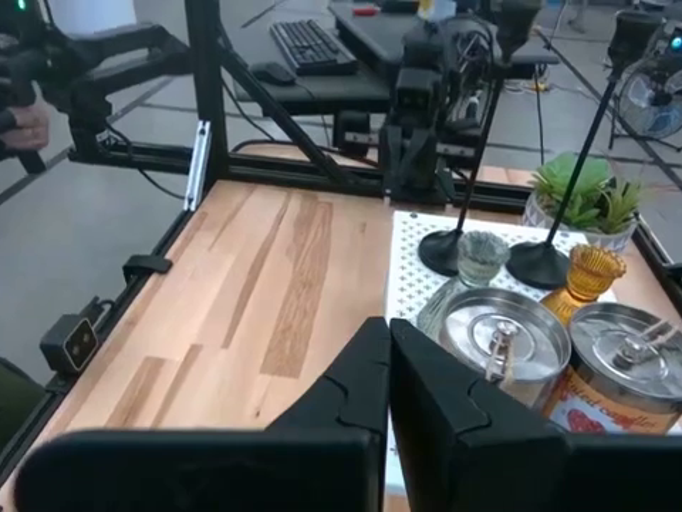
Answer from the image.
Prompt: The spot at (348,299) or the spot at (49,388): which one is nearer the camera? Reply in plain English.
Response: Weighing the spot at (348,299) against the spot at (49,388) for camera distance, the nearer is the spot at (49,388).

Prompt: At what distance from the camera does the spot at (452,303) appear? Reply in plain English.
Response: The camera is separated from the spot at (452,303) by 296 mm.

Prompt: For my depth test, please say which of the spot at (250,296) and the spot at (456,303) is the farther object. Reply in plain English.
Response: Between the spot at (250,296) and the spot at (456,303), the greater distance from the camera belongs to the spot at (250,296).

Prompt: Say how far the spot at (201,417) is from the spot at (348,299). Reply in plain English.
Response: The spot at (201,417) and the spot at (348,299) are 240 mm apart.

Prompt: How much farther into the scene does the spot at (438,98) lie than the spot at (201,417)? Reply in plain English.
Response: With the spot at (201,417) set to zero depth, the spot at (438,98) sits at 126 mm.

